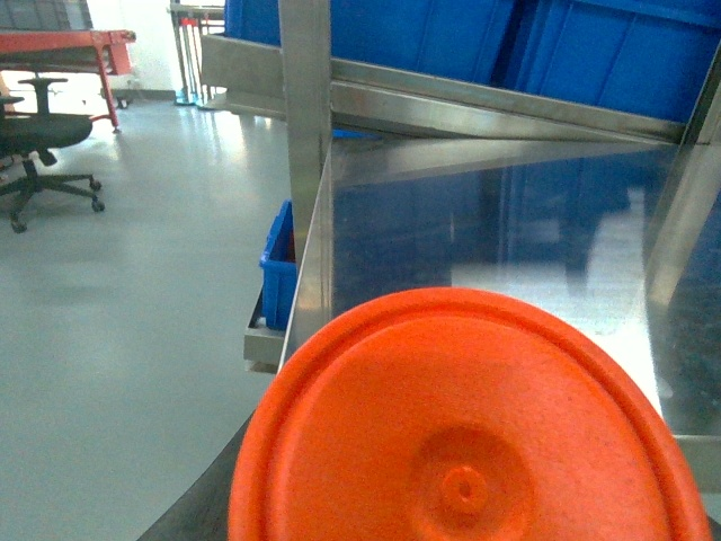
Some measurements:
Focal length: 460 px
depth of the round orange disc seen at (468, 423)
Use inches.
2.8 in.
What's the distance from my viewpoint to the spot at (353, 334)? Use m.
0.076 m.
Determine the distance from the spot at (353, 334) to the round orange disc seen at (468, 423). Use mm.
23 mm.
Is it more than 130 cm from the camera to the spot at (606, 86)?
No.
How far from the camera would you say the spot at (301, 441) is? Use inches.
2.8 in.
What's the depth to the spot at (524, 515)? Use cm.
6.4 cm.
